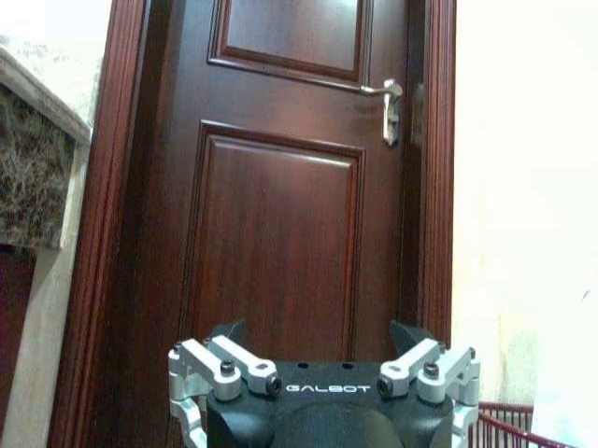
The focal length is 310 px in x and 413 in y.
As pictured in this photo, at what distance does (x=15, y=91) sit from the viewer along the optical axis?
0.499 metres

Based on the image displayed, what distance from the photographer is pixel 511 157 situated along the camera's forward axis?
0.816 m

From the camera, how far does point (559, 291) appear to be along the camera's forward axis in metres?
0.791

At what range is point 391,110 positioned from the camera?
87.7 cm

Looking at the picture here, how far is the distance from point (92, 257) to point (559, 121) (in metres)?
1.230

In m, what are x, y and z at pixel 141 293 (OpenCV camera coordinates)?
(-0.414, 0.123, 0.775)

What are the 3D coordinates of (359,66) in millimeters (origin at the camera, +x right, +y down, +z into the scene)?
(168, -365, 902)

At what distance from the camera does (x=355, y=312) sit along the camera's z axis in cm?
83.7

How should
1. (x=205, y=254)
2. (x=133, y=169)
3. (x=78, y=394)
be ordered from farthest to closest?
1. (x=205, y=254)
2. (x=133, y=169)
3. (x=78, y=394)

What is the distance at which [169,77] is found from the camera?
2.743ft

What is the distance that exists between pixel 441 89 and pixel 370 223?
0.321m

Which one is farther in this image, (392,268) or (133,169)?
(392,268)

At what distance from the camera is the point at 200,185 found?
82.0cm

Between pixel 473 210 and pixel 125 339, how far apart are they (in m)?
0.916

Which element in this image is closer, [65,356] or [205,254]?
[65,356]

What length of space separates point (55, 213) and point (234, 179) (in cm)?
39.5

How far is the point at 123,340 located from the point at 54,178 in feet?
1.042

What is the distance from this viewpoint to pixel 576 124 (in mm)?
853

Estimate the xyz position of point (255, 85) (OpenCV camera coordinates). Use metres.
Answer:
(-0.135, -0.309, 0.862)

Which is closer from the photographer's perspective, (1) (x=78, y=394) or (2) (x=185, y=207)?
(1) (x=78, y=394)

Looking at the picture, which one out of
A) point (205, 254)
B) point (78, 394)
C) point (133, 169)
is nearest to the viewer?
point (78, 394)

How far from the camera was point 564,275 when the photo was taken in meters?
0.798

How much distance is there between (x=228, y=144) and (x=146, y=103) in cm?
21.4
